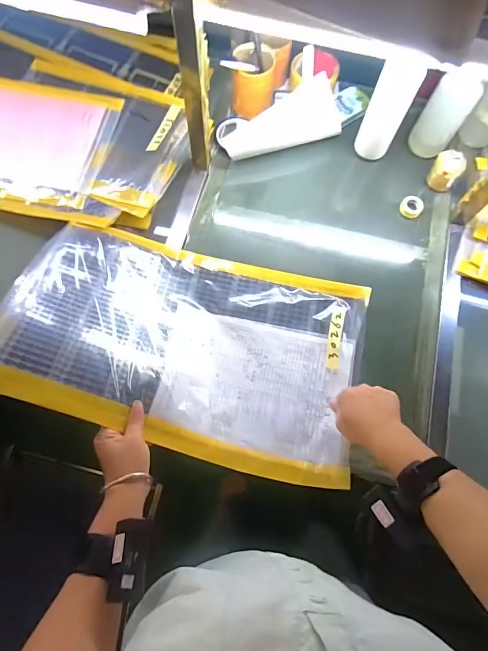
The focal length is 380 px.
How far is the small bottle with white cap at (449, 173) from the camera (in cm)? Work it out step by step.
Endpoints: (456, 150), (436, 192)
Physical size ≈ 8.7 cm
Size in the image = √((456 - 436)² + (192 - 150)²) = 47 px
Distance = focal length · physical size / size in the image = 380 · 8.7 / 47 = 70.3 cm
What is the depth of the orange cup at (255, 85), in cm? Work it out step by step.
Endpoints: (250, 42), (249, 120)
Physical size ≈ 15.0 cm
Size in the image = √((250 - 249)² + (120 - 42)²) = 78 px
Distance = focal length · physical size / size in the image = 380 · 15.0 / 78 = 73.1 cm
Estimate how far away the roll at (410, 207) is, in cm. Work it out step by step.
Endpoints: (399, 207), (424, 207)
Physical size ≈ 4.8 cm
Size in the image = 424 - 399 = 25 px
Distance = focal length · physical size / size in the image = 380 · 4.8 / 25 = 73.0 cm
